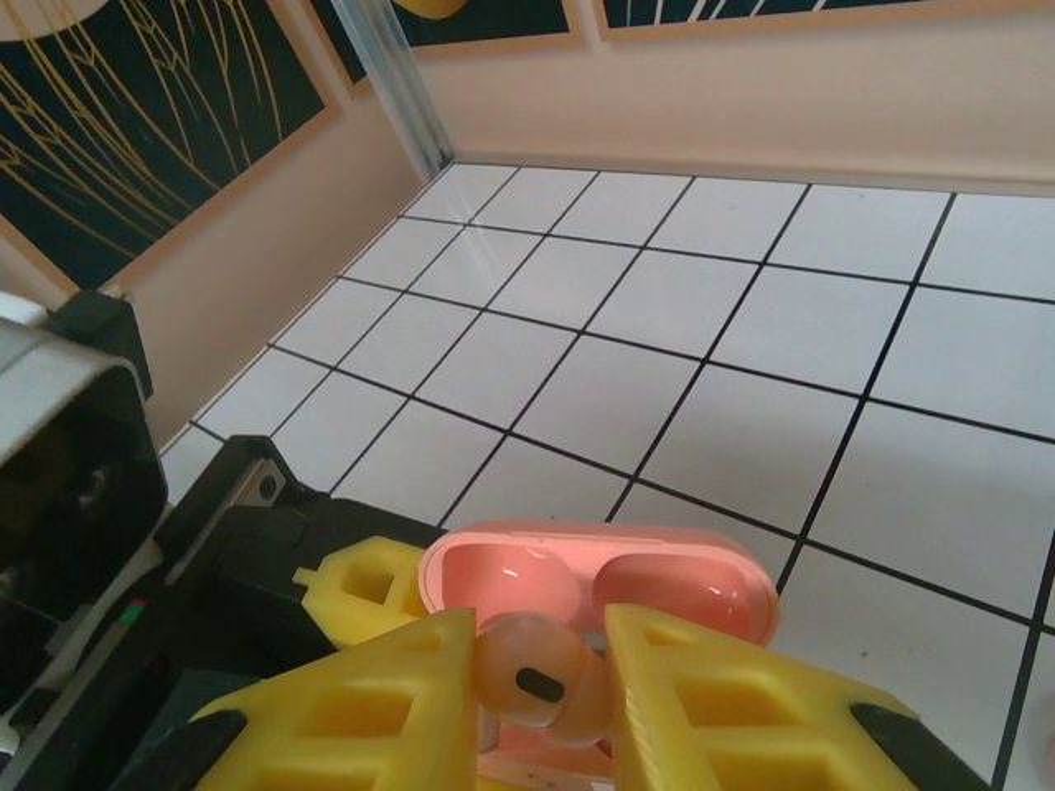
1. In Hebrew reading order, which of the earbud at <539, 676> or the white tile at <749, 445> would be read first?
the white tile
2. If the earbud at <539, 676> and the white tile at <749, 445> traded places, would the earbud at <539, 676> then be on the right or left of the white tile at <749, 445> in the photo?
right
